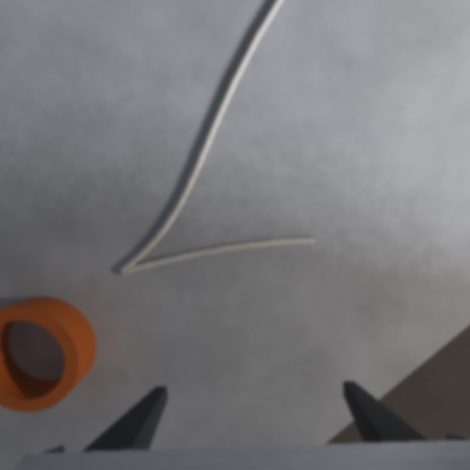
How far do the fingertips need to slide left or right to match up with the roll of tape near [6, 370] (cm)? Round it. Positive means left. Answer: 24
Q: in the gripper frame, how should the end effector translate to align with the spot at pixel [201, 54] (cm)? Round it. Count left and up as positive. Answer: 5, 20
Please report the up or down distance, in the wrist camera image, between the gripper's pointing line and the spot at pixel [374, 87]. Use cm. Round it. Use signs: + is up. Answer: 18
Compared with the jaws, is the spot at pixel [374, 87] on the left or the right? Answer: right
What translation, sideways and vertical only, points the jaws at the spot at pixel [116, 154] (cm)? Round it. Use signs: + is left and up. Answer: 13, 12
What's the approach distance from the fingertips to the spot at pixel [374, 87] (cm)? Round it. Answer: 29
